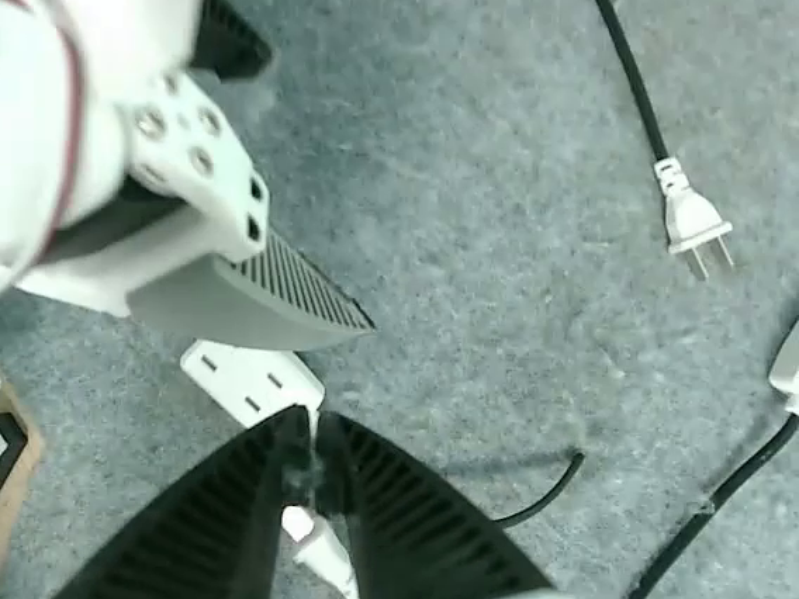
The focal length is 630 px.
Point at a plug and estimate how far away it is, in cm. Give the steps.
Location: (694, 224)
Opposite edges: (668, 235), (710, 201)
Span in pixels = √((710 − 668)² + (235 − 201)²) = 54 px
Physical span ≈ 2.4 cm
Distance from the camera = focal length × physical span / span in pixels = 630 × 2.4 / 54 = 28.0 cm
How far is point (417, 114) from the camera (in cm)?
26.1
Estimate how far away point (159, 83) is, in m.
0.103
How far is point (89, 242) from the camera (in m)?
0.111
